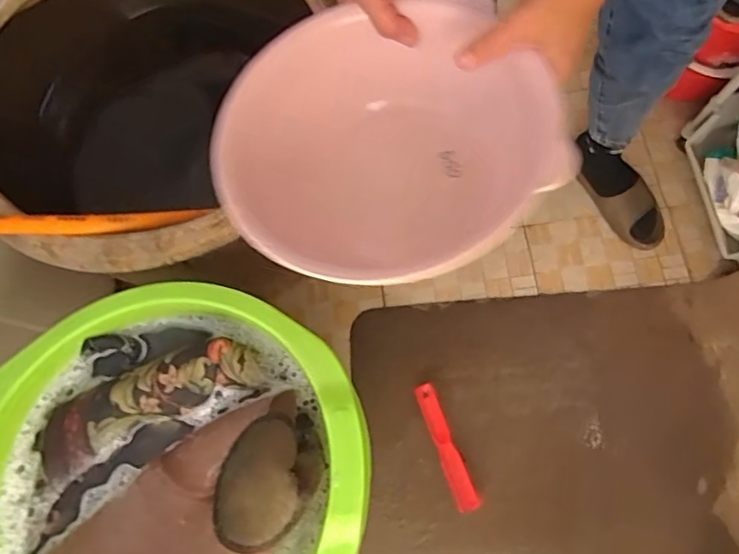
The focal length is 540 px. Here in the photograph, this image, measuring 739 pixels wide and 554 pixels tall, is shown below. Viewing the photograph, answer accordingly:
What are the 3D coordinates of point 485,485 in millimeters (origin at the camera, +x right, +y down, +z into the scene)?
(197, 343, 933)

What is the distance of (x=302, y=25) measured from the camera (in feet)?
1.483

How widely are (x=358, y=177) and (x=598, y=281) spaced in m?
0.673

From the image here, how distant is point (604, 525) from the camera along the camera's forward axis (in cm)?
88.2

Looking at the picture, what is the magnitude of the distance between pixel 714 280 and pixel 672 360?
0.516 ft

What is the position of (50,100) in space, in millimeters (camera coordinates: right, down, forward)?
(-428, -242, 759)

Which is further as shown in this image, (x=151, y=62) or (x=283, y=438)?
(x=151, y=62)

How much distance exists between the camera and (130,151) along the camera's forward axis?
85.4 cm

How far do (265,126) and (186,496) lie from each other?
350 millimetres

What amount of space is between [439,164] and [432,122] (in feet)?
0.138

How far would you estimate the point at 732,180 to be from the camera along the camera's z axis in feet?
2.739

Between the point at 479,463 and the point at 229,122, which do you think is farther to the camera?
the point at 479,463

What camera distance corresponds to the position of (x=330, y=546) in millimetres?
491

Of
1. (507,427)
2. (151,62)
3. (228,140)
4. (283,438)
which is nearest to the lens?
(228,140)

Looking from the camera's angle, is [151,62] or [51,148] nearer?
[51,148]

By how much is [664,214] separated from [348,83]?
2.492ft

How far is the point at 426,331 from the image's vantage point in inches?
39.82

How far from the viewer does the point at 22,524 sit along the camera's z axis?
56.5 centimetres

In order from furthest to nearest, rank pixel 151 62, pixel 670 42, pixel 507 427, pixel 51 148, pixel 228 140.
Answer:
pixel 507 427
pixel 151 62
pixel 51 148
pixel 670 42
pixel 228 140

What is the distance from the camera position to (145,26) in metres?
0.834

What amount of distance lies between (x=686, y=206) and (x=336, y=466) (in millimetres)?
834

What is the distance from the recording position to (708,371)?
0.904 m

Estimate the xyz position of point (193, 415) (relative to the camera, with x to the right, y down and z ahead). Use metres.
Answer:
(-0.173, 0.135, 0.579)
